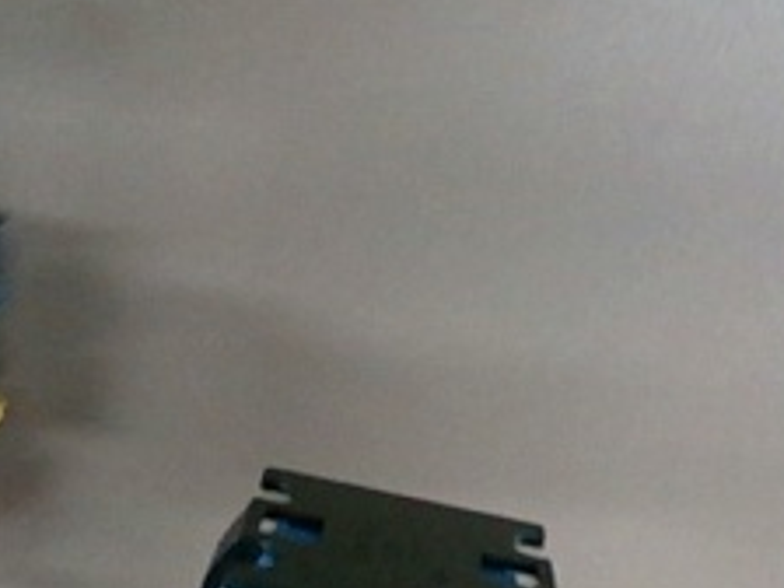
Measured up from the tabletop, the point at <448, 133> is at 0.0 inches.
